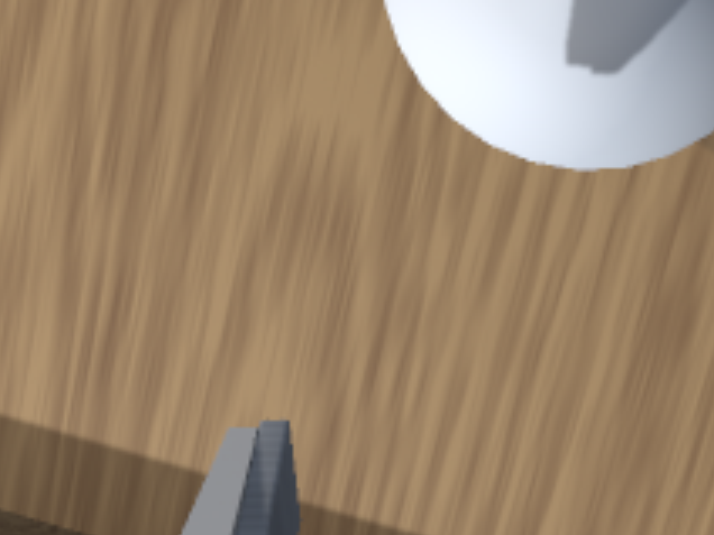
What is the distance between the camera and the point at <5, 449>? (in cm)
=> The camera is 19.1 cm from the point at <5, 449>.
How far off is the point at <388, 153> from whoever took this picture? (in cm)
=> I'd estimate 16.9 cm.
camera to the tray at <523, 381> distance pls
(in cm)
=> I'd say 17.2 cm.
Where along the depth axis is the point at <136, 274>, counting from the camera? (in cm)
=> 18.0 cm from the camera.
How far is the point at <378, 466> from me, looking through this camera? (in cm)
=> Roughly 18.0 cm from the viewpoint.
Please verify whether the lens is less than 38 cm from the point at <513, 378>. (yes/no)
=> Yes.
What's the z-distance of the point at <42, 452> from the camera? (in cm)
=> About 19.0 cm from the camera.
